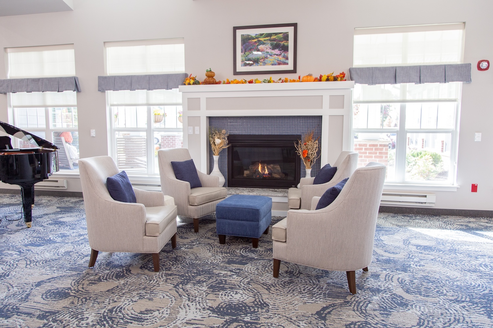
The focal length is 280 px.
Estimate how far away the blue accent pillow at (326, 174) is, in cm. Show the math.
Opposite edges: (328, 163), (314, 184)
Real span: about 31.3 cm
Apparent span = sqrt((328 - 314)^2 + (184 - 163)^2) = 25 px
Depth = focal length * real span / apparent span = 280 * 31.3 / 25 = 350.6 cm
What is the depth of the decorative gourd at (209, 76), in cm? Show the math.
Opposite edges: (210, 68), (210, 84)
Real span: about 25.4 cm
Apparent span = 84 - 68 = 16 px
Depth = focal length * real span / apparent span = 280 * 25.4 / 16 = 444.5 cm
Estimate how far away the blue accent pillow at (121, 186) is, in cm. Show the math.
Opposite edges: (121, 171), (135, 203)
Real span: about 30.3 cm
Apparent span = sqrt((135 - 121)^2 + (203 - 171)^2) = 35 px
Depth = focal length * real span / apparent span = 280 * 30.3 / 35 = 242.4 cm
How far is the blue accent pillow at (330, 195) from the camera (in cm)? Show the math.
Opposite edges: (344, 178), (320, 208)
Real span: about 29.1 cm
Apparent span = sqrt((344 - 320)^2 + (208 - 178)^2) = 38 px
Depth = focal length * real span / apparent span = 280 * 29.1 / 38 = 214.4 cm
